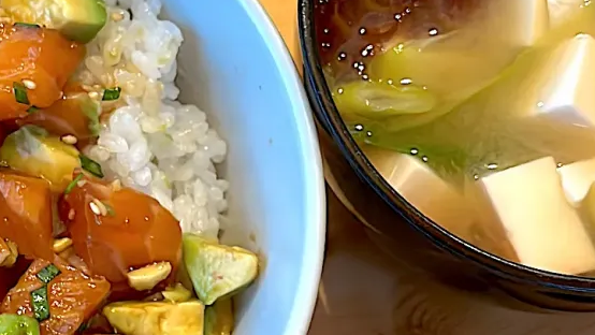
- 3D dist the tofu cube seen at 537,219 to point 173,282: 3.7 in
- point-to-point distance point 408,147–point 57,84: 3.7 in
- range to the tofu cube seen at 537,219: 16.6 in
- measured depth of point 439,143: 17.2 in
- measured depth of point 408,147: 17.1 in
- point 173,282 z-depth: 16.9 in
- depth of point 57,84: 16.6 in
